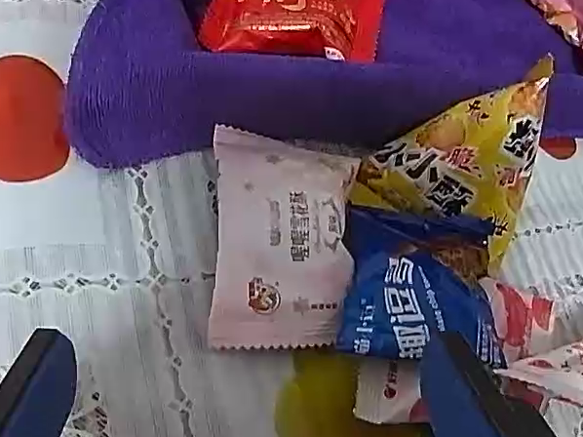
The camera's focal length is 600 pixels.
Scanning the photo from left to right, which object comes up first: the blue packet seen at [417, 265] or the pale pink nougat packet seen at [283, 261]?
the pale pink nougat packet

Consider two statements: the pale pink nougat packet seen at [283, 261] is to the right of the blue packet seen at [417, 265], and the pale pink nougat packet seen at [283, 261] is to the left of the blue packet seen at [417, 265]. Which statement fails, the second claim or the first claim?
the first claim

